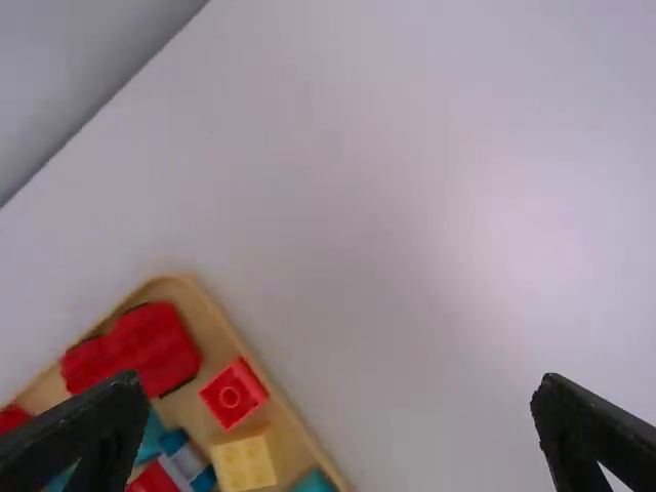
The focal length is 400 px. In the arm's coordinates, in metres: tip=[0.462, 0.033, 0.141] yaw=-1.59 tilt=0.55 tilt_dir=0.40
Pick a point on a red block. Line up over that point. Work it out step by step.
Red block: at (233, 395)
Spot straight below the gripper: (401, 314)
Error right in the image ≈ -0.105 m
Error up in the image ≈ -0.052 m
Image right, in the arm's axes = (cos(yaw), sin(yaw)) = (cos(-1.59), sin(-1.59)) = (-0.019, -1.000)
Image up, in the arm's axes = (-sin(yaw), cos(yaw)) = (1.000, -0.019)
Move = error right · image right + error up · image up = -0.105 · (-0.019, -1.000) + (-0.052) · (1.000, -0.019) = (-0.050, 0.106) m
Goal = tip + move = (0.462, 0.033) + (-0.050, 0.106) = (0.412, 0.139) m
Distance to move = √((-0.050)² + 0.106²) = 0.117 m
Lined up before the move (within 0.02 m)? 0.117 ≥ 0.02, so no
